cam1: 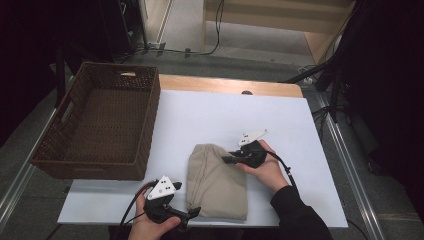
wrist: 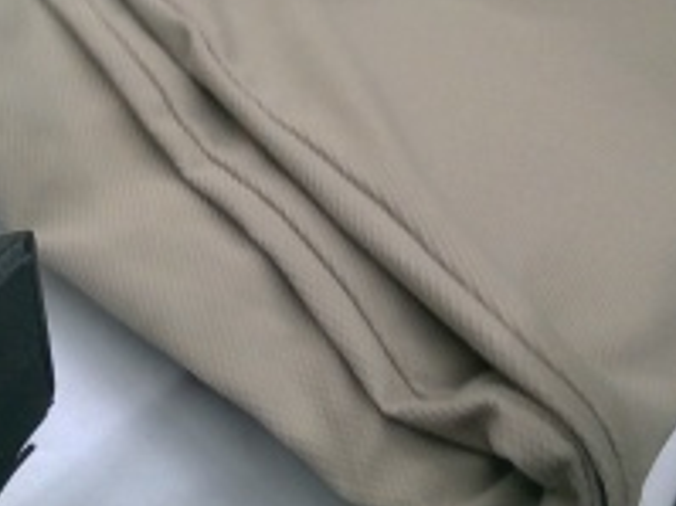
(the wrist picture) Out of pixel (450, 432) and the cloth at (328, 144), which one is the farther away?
The cloth at (328, 144).
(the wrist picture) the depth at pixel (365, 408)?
Approximately 4.6in.
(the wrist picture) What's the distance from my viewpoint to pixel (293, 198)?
Approximately 5.5in.
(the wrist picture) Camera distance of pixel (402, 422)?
Approximately 4.5in.
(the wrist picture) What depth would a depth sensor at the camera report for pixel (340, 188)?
Approximately 5.3in.
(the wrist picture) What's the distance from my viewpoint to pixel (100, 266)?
Approximately 5.0in.
